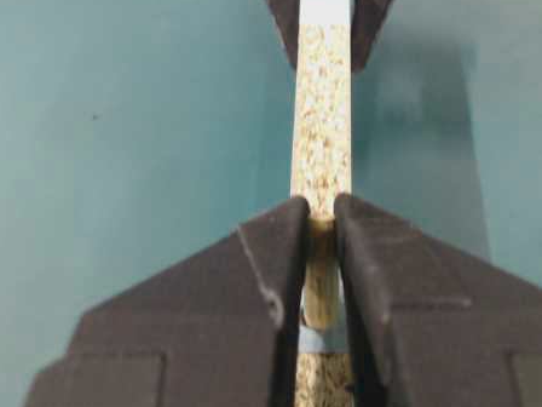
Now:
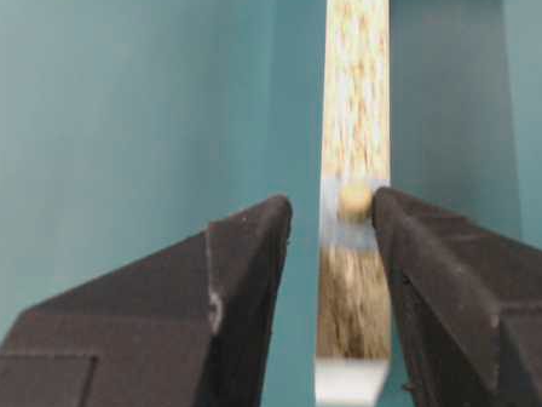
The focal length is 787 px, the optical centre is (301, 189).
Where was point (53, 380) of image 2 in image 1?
on the gripper
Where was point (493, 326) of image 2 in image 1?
on the gripper
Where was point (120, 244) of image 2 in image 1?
hidden
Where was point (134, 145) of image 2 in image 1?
hidden
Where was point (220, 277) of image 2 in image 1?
on the gripper
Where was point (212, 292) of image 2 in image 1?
on the gripper
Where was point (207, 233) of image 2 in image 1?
on the gripper
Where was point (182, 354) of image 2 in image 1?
on the gripper
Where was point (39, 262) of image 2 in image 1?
out of view
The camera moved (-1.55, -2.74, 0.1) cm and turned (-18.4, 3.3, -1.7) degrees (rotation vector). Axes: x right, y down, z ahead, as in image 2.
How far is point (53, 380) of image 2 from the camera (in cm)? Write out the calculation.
Match in image 1: it moves with the camera, so can't triangulate
Estimated depth ≈ 7.9 cm
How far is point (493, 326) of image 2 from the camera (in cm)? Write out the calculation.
Match in image 1: it moves with the camera, so can't triangulate
Estimated depth ≈ 8.9 cm
